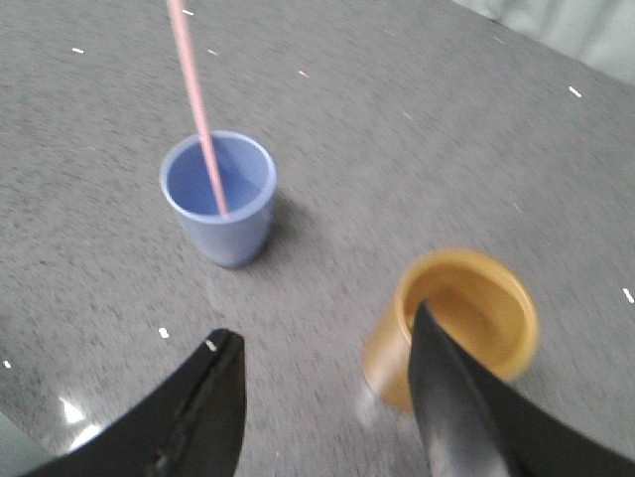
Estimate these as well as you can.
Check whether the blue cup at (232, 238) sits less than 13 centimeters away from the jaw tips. no
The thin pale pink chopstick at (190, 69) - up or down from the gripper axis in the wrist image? up
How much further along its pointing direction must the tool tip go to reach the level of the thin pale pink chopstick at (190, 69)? 25.2 centimeters
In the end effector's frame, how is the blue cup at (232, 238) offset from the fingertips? left by 6.5 centimeters, then down by 6.4 centimeters, then forward by 23.6 centimeters
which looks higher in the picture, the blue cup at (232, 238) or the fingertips the blue cup at (232, 238)
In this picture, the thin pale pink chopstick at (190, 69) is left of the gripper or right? left
